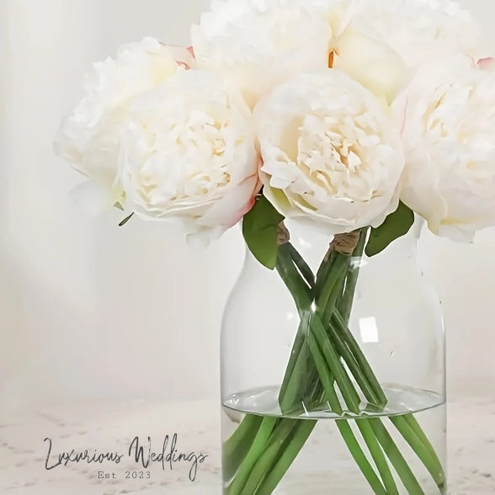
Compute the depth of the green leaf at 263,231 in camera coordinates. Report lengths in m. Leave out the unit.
0.856
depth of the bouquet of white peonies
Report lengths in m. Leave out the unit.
0.795
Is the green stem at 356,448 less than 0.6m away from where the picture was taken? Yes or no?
No
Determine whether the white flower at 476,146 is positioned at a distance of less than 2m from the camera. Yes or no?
Yes
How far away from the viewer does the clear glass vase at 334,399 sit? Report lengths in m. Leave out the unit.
0.870
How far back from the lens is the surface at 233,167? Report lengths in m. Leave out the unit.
0.803
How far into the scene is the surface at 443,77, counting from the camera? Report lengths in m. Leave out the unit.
0.818
